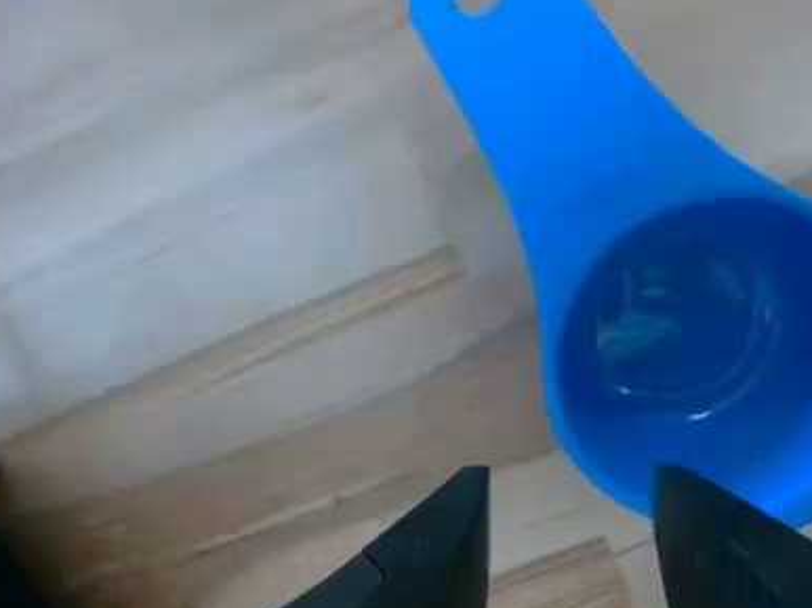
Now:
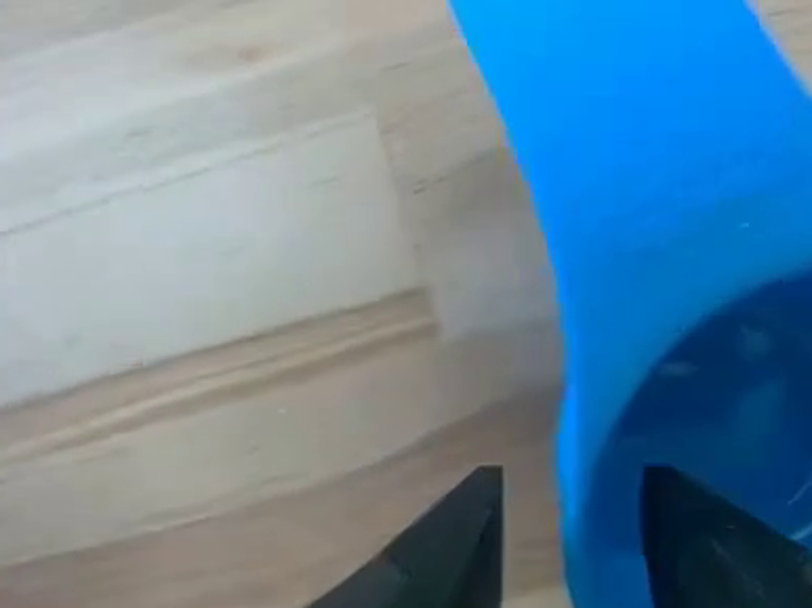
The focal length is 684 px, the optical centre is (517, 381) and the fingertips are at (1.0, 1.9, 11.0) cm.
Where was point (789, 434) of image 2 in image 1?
[718, 322]
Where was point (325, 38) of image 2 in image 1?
[359, 84]
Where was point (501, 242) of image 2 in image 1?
[497, 210]
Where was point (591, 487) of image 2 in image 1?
[564, 386]
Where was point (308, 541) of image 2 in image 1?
[395, 428]
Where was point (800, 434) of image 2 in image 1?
[727, 323]
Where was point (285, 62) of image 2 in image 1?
[338, 103]
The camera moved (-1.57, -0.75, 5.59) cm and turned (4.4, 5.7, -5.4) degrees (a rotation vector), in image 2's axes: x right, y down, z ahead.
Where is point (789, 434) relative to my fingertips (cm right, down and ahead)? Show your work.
In image 1: (718, 322)
Lens distortion: small
Without the rotation = (718, 322) rotated by (-4.4, -5.7, 5.4) degrees = (648, 391)
Parallax in x = 648 - 789 = -141 px
Pixels from centre = 648 - 517 = 131 px
Depth = (focal length · move right - pixels from centre · move ahead) / parallax = (684 · (-1.57) - 131 · 5.59) / (-141) = (-1073.88 - 732.29) / (-141) = -1806.17 / (-141) = 12.8 cm
Right of the camera = (x - centre x) · depth / focal length = (789 - 517) · 12.8 / 684 = 5.1 cm
Down from the camera = (y - centre y) · depth / focal length = (434 - 381) · 12.8 / 684 = 1.0 cm
Offset = (right, down, depth) - fingertips = (5.1, 1.0, 12.8) - (1.0, 1.9, 11.0) = (4.1, -0.9, 1.8) cm
If I closed now, would that point be between the fingertips? no
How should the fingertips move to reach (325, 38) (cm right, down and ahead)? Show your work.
In image 1: (359, 84)
Lens distortion: small
Without the rotation = (359, 84) rotated by (-4.4, -5.7, 5.4) degrees = (318, 121)
Parallax in y = 121 - 38 = 83 px
Pixels from centre = 121 - 381 = -260 px
Depth = (focal length · move down - pixels from centre · move ahead) / parallax = (684 · (-0.75) - (-260) · 5.59) / 83 = (-513 - (-1453.4)) / 83 = 940.4 / 83 = 11.3 cm
Right of the camera = (x - centre x) · depth / focal length = (325 - 517) · 11.3 / 684 = -3.2 cm
Down from the camera = (y - centre y) · depth / focal length = (38 - 381) · 11.3 / 684 = -5.7 cm
Offset = (right, down, depth) - fingertips = (-3.2, -5.7, 11.3) - (1.0, 1.9, 11.0) = (-4.2, -7.6, 0.3) cm
If I closed now, would that point be between the fingertips? no
